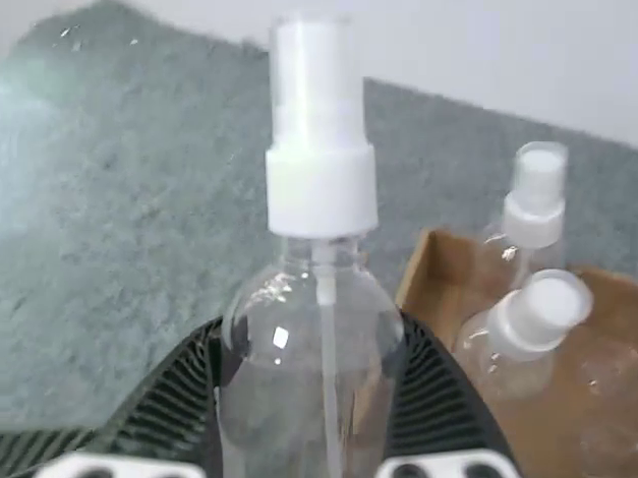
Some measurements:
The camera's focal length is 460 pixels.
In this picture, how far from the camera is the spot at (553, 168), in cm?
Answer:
Roughly 17.3 centimeters.
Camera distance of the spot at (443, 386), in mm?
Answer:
Approximately 95 millimeters.
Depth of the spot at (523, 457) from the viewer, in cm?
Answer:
The camera is 24.3 centimeters from the spot at (523, 457).
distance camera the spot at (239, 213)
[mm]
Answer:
Roughly 370 millimeters from the viewpoint.
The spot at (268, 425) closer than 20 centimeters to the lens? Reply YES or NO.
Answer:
YES
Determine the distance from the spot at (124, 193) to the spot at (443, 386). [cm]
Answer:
Around 36.4 centimeters, point to point.
